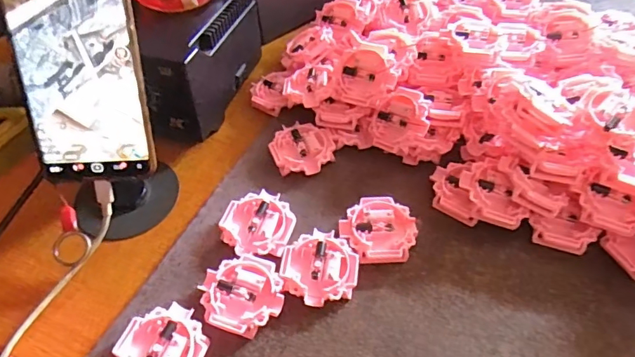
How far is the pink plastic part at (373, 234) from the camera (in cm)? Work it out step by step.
Edge pixels: (338, 230), (418, 230)
Physical size ≈ 5.9 cm
Size in the image = 418 - 338 = 80 px
Focal length ≈ 460 px
Depth = focal length · physical size / size in the image = 460 · 5.9 / 80 = 33.9 cm
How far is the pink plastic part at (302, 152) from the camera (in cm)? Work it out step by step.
Edge pixels: (268, 146), (336, 146)
Physical size ≈ 5.8 cm
Size in the image = 336 - 268 = 68 px
Depth = focal length · physical size / size in the image = 460 · 5.8 / 68 = 39.2 cm
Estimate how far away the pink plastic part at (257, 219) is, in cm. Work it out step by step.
Edge pixels: (218, 223), (295, 223)
Physical size ≈ 5.8 cm
Size in the image = 295 - 218 = 77 px
Depth = focal length · physical size / size in the image = 460 · 5.8 / 77 = 34.6 cm
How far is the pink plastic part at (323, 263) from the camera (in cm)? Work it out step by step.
Edge pixels: (279, 268), (358, 268)
Physical size ≈ 5.5 cm
Size in the image = 358 - 279 = 79 px
Depth = focal length · physical size / size in the image = 460 · 5.5 / 79 = 32.0 cm
